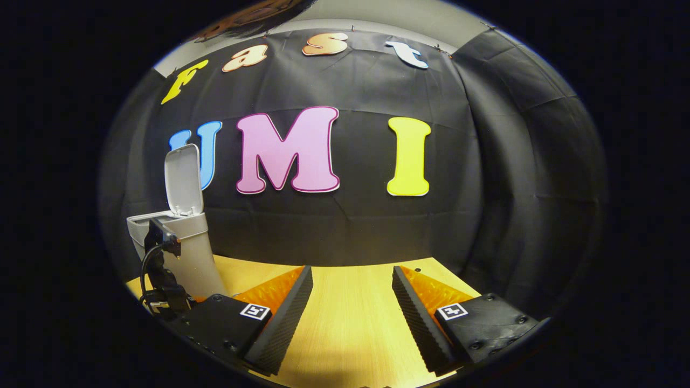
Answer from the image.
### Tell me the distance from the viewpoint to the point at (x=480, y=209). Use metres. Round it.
The z-distance from the camera to the point at (x=480, y=209) is 0.58 m.

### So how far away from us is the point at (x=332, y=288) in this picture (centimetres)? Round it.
Looking through the camera, the point at (x=332, y=288) is about 45 cm away.

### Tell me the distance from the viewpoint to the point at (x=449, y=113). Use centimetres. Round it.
In this image, the depth of the point at (x=449, y=113) is roughly 52 cm.

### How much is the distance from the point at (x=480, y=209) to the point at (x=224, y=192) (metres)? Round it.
The straight-line distance between the point at (x=480, y=209) and the point at (x=224, y=192) is 1.02 m.

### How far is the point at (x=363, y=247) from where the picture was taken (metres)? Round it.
The depth of the point at (x=363, y=247) is 0.57 m.

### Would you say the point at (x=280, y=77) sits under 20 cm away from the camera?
No

